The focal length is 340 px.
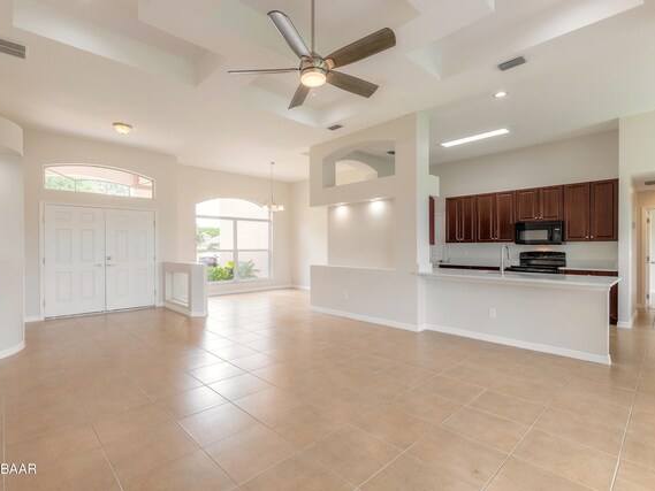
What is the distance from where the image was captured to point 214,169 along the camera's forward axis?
8.85 metres

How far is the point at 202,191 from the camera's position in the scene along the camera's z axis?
28.4ft

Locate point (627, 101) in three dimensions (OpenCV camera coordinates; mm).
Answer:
(4105, -1971, 4858)

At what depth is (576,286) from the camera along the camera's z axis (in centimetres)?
401

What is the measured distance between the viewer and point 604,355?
3.90m

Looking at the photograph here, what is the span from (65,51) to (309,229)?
7.28 m

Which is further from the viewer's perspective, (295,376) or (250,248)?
(250,248)

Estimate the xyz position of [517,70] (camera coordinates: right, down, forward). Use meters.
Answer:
(2.10, -1.94, 3.87)

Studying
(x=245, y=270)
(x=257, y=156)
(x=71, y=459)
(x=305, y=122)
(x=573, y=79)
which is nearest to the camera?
(x=71, y=459)

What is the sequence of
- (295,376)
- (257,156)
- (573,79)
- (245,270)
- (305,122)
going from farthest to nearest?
(245,270) → (257,156) → (305,122) → (573,79) → (295,376)

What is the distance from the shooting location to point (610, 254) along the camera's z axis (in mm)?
6184

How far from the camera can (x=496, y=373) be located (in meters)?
3.59

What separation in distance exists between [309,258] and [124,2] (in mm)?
7690

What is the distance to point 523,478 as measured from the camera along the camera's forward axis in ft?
6.55

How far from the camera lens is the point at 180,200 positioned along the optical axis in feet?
27.2

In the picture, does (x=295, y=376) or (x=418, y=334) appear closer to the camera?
(x=295, y=376)

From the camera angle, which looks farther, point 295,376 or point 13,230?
point 13,230

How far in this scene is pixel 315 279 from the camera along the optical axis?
6.84 meters

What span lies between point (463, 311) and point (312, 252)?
556cm

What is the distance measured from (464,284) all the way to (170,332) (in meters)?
4.39

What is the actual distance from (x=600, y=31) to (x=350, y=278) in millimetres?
4416

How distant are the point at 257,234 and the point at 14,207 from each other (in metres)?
5.97

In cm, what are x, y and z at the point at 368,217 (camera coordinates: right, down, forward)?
(74, -50, 625)
